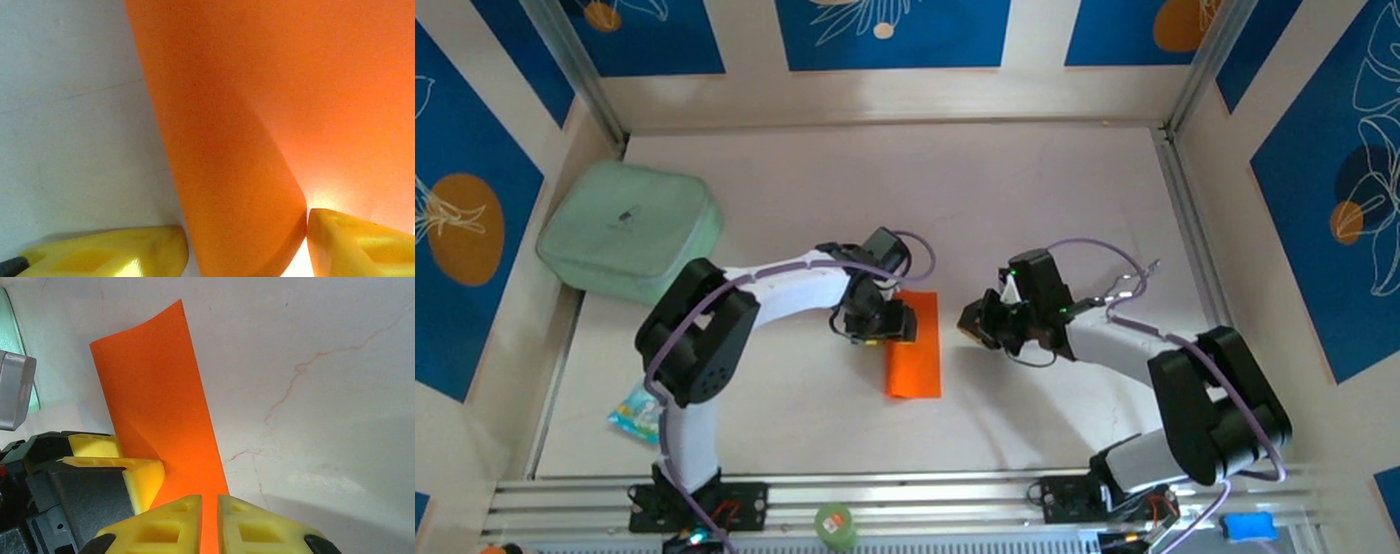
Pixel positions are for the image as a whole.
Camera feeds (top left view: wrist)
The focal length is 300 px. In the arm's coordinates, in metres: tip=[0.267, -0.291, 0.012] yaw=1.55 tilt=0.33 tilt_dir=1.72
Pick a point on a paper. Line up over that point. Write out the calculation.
Paper: pixel (287, 69)
Where the gripper would land: (232, 224)
Offset right in the picture ~ 0.013 m
Offset up in the picture ~ 0.049 m
Picture right, in the arm's axes = (cos(yaw), sin(yaw)) = (cos(1.55), sin(1.55)) = (0.021, 1.000)
Picture up, in the arm's axes = (-sin(yaw), cos(yaw)) = (-1.000, 0.021)
Move = offset right * picture right + offset up * picture up = 0.013 * (0.021, 1.000) + 0.049 * (-1.000, 0.021) = (-0.049, 0.014) m
Target = tip + move = (0.267, -0.291) + (-0.049, 0.014) = (0.218, -0.277) m
Length of the move = sqrt((-0.049)**2 + 0.014**2) = 0.051 m
Lined up to begin with (within 0.02 m)? 0.051 >= 0.02, so no
